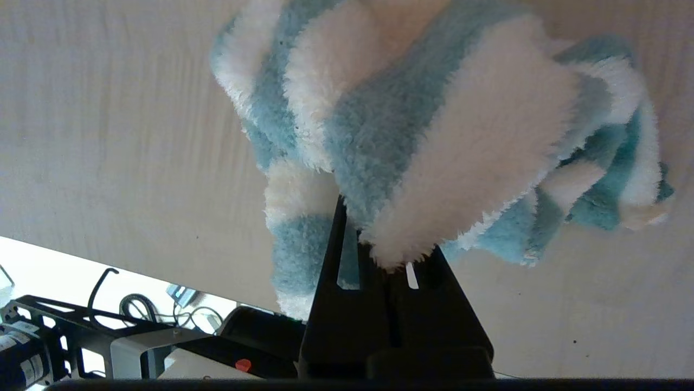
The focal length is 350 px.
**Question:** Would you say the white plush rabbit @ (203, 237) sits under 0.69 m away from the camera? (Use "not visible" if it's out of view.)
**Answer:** not visible

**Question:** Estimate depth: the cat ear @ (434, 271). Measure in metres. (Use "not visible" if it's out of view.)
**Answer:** not visible

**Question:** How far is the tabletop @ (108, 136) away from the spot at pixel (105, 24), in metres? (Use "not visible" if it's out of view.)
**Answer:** 0.096 m

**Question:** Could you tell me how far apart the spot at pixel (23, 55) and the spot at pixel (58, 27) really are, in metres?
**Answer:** 0.054 m

